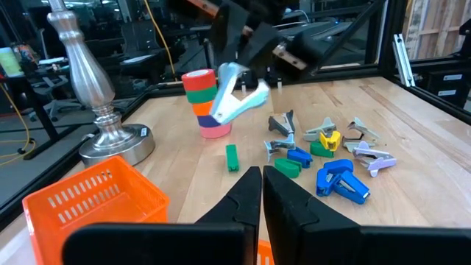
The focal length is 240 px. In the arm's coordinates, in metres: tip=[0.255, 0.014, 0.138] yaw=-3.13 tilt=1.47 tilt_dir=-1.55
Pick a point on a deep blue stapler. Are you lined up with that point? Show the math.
Deep blue stapler: pixel (340, 182)
Where the gripper would land, going straight down: below the image
Offset right in the image ~ 0.105 m
Offset up in the image ~ 0.150 m
Image right, in the arm's axes = (cos(yaw), sin(yaw)) = (cos(-3.13), sin(-3.13)) = (-1.000, -0.012)
Image up, in the arm's axes = (-sin(yaw), cos(yaw)) = (0.012, -1.000)
Move = offset right * image right + offset up * image up = 0.105 * (-1.000, -0.012) + 0.150 * (0.012, -1.000) = (-0.103, -0.151) m
New position = tip + move = (0.255, 0.014) + (-0.103, -0.151) = (0.152, -0.137) m
Distance to move = sqrt((-0.103)**2 + (-0.151)**2) = 0.183 m
Lined up (within 0.02 m)? 0.183 >= 0.02, so no
